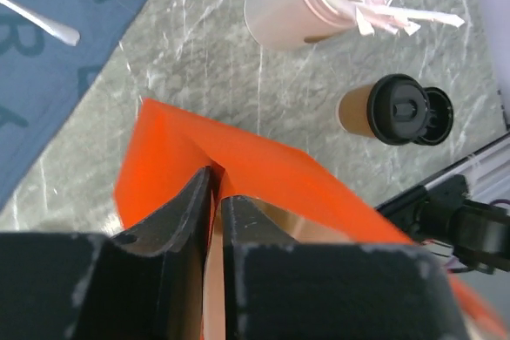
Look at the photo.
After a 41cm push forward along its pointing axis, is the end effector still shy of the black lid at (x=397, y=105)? nope
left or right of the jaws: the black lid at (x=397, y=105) right
